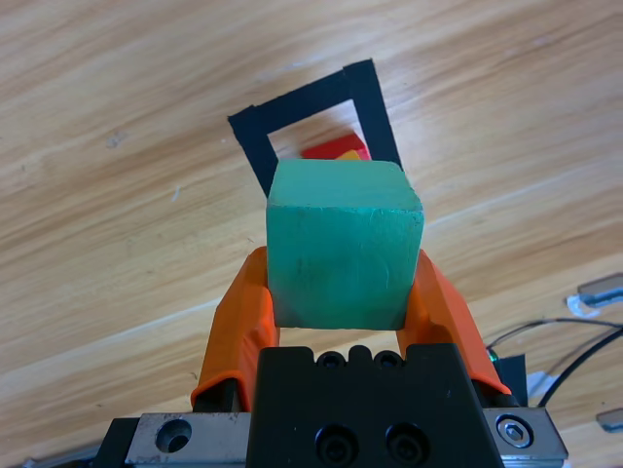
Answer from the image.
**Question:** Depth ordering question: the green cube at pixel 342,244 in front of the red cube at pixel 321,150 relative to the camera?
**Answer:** yes

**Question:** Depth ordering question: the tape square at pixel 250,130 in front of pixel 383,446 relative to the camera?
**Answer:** no

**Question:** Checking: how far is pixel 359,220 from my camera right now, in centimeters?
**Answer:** 9.7 cm

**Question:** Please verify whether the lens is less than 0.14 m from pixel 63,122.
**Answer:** no

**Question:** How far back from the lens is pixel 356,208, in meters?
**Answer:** 0.096 m

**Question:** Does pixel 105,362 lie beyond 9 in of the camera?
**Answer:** yes

